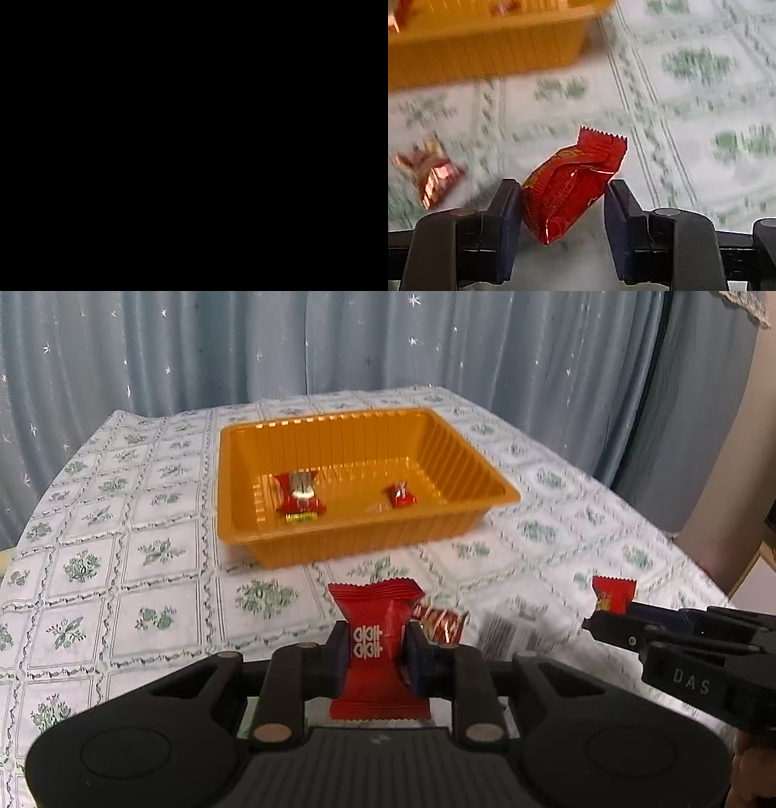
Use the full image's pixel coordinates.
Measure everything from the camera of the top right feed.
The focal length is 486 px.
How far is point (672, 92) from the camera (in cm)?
31.9
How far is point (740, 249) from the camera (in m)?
0.085
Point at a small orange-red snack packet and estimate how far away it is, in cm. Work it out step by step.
Pixel: (571, 185)
Edge pixels: (526, 226), (614, 134)
Size in the image = sqrt((614 - 526)^2 + (226 - 134)^2) = 127 px
True size: about 4.0 cm
Distance from the camera = focal length * true size / size in the image = 486 * 4.0 / 127 = 15.3 cm
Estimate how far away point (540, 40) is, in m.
0.332
